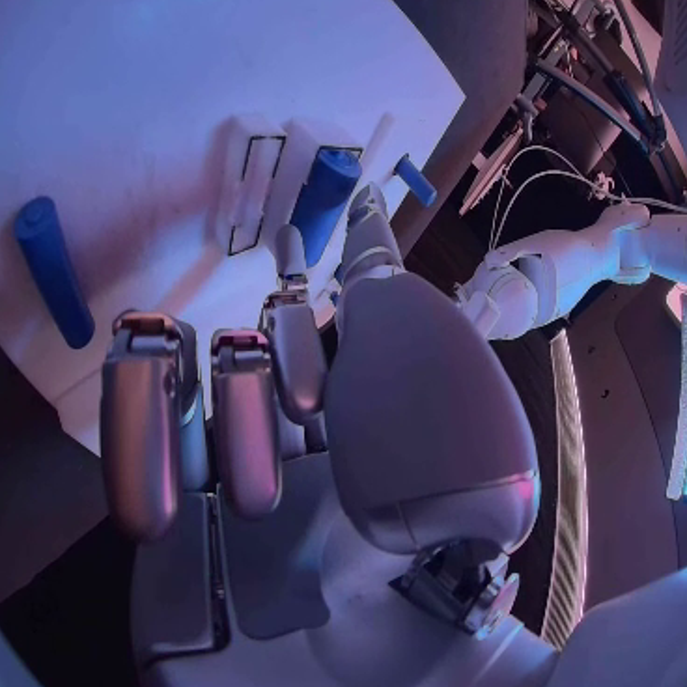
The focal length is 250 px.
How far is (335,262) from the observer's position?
0.893 ft

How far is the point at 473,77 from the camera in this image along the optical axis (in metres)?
0.197

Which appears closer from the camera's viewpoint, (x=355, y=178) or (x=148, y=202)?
(x=148, y=202)

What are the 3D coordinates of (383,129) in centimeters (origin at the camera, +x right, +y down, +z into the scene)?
(3.1, -12.7, 15.8)

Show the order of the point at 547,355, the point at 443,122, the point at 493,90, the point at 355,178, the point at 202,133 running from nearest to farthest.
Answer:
the point at 202,133
the point at 355,178
the point at 443,122
the point at 493,90
the point at 547,355

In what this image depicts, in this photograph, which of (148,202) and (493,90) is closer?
(148,202)

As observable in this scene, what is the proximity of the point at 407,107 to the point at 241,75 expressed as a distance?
14.8 cm

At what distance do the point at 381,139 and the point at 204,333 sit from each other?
0.180 metres

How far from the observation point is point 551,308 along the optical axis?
0.305 meters

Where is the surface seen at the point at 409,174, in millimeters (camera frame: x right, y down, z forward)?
(61, -122, 201)

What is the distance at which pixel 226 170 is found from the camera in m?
0.092

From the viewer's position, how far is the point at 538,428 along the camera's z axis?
4.894ft

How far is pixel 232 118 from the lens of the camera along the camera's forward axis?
78mm

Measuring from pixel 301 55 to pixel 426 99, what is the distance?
0.489 ft

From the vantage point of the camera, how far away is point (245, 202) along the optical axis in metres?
0.103

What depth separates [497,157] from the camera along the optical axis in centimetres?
104.3

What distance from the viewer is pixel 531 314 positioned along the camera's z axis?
306 millimetres

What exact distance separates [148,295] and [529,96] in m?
1.433

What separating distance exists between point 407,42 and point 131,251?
179 mm

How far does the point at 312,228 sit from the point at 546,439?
214.5cm

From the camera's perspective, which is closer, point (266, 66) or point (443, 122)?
point (266, 66)

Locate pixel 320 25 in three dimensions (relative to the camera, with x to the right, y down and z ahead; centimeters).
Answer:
(-1.0, -10.5, 6.9)

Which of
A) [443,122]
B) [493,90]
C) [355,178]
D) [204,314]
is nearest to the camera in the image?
[355,178]
